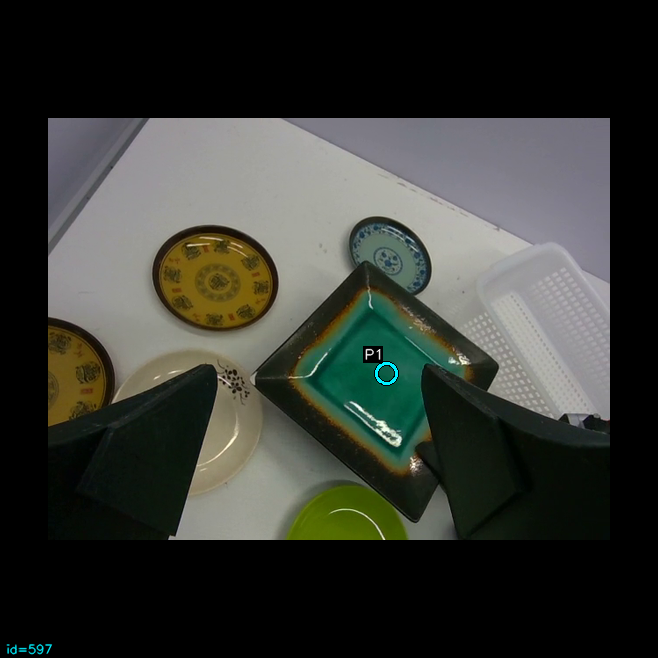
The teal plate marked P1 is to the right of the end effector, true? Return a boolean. true
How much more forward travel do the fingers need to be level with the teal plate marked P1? Approximately 0.120 metres.
